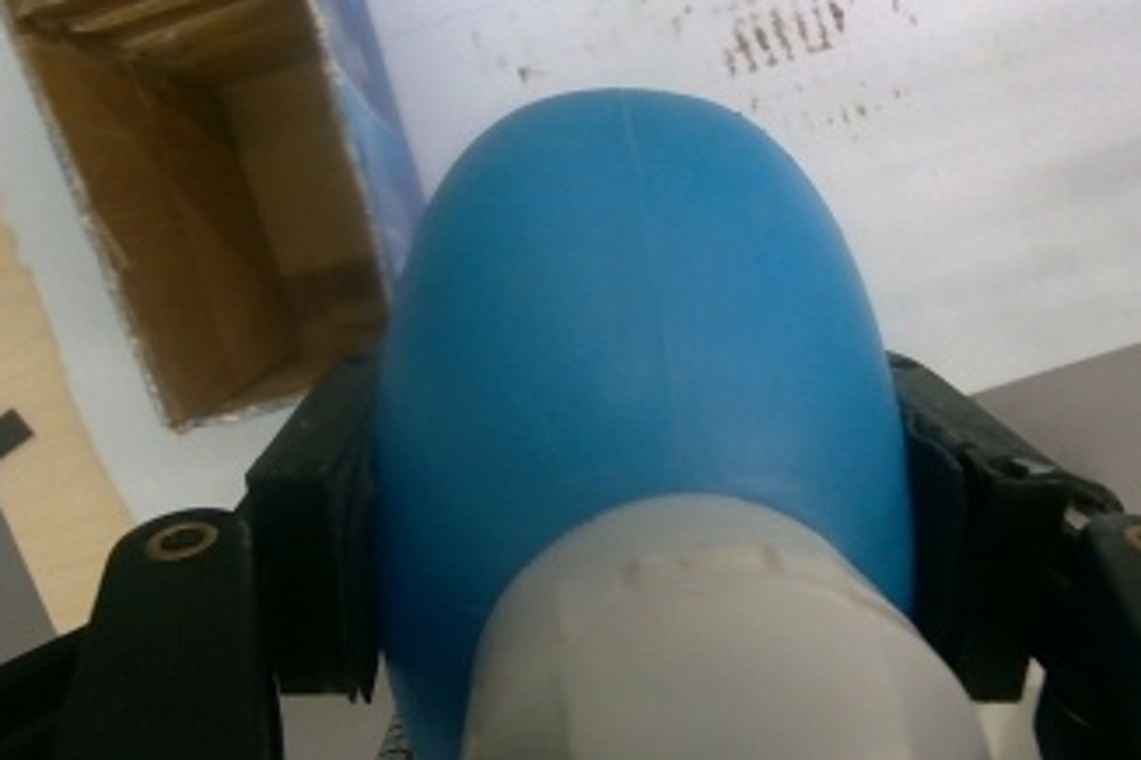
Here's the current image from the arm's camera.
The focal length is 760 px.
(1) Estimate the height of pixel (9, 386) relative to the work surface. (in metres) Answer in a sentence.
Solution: Its height is 0.000 m.
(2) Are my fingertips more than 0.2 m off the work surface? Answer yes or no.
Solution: Yes
